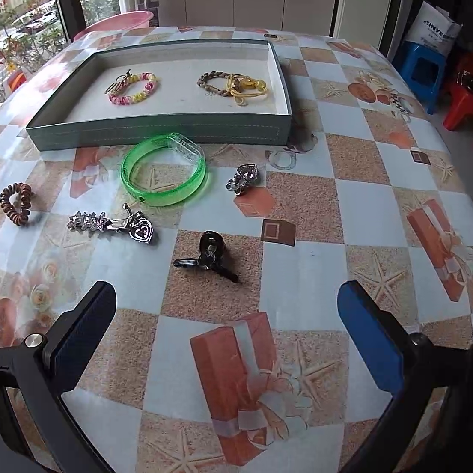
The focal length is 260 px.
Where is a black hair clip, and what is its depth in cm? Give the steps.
Pixel: (212, 245)
Endpoints: (206, 269), (215, 232)
Span in pixels = sqrt((215 - 206)^2 + (269 - 232)^2) = 38 px
True span ≈ 2.4 cm
Depth = focal length * true span / span in pixels = 260 * 2.4 / 38 = 16.4 cm
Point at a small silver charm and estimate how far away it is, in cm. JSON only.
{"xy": [245, 176], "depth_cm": 21.7}
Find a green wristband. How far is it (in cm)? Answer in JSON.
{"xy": [174, 141], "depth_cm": 23.3}
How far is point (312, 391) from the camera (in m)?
0.128
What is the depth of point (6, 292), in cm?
15.9
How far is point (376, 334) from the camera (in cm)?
7.0
